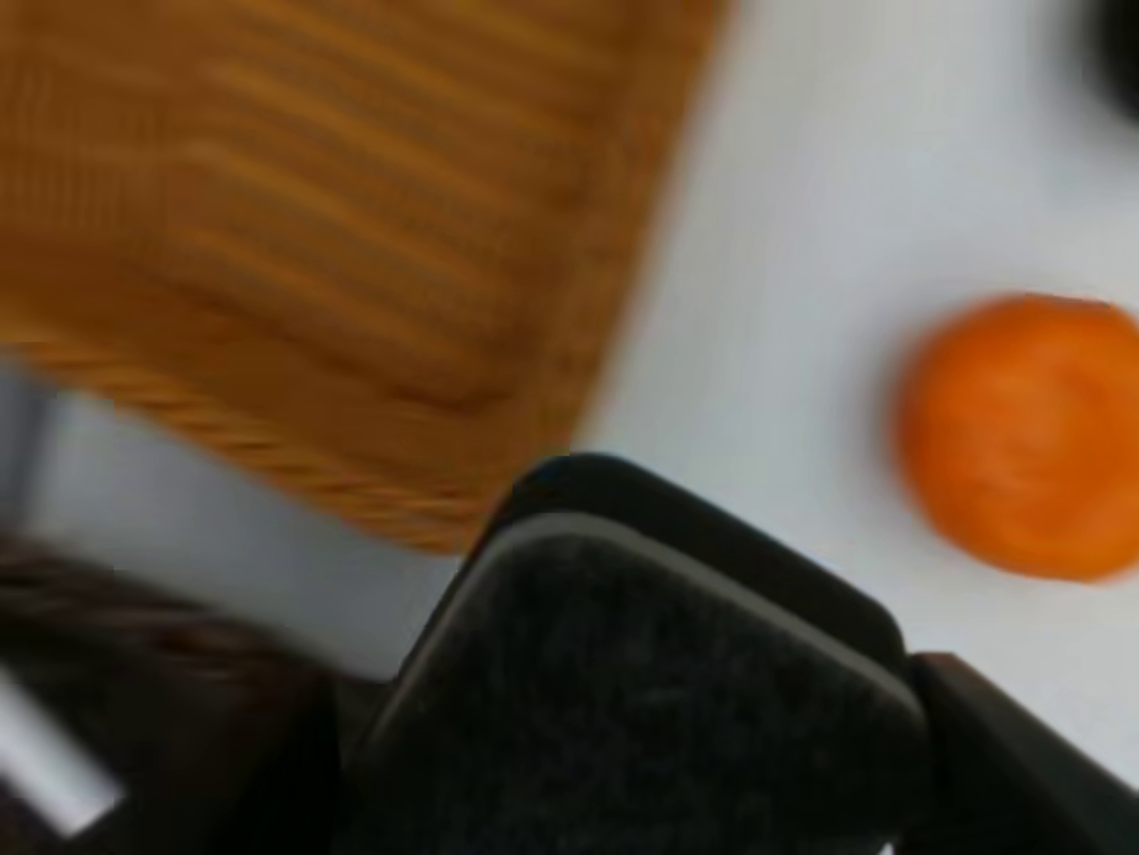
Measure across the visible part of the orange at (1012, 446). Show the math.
Real size ≈ 6.4 cm
Endpoints: (1012, 296), (1012, 572)
Apparent size = 572 - 296 = 276 px
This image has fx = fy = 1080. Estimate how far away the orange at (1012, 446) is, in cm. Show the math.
Depth = focal length * real size / apparent size = 1080 * 6.4 / 276 = 25.0 cm
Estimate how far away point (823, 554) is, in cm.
27.9
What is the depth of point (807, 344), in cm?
27.4
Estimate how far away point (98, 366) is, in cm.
27.3
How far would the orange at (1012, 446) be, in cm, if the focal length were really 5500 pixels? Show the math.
Depth = focal length * real size / apparent size = 5500 * 6.4 / 276 = 127.5 cm
